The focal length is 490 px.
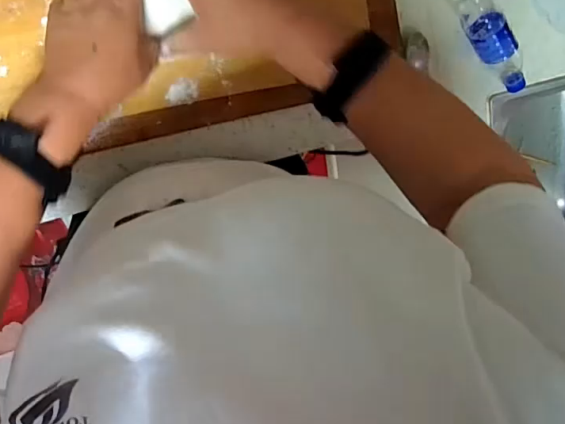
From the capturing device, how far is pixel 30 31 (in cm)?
41.5

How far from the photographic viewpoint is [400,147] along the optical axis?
0.35 meters

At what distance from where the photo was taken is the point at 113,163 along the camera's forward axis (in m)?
0.54

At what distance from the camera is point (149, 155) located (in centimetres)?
55.1

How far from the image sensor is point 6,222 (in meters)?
0.28

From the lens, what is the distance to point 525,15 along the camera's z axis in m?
0.61

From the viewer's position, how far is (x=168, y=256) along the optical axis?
10.01 inches

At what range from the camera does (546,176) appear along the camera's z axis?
103.6cm

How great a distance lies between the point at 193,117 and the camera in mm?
525
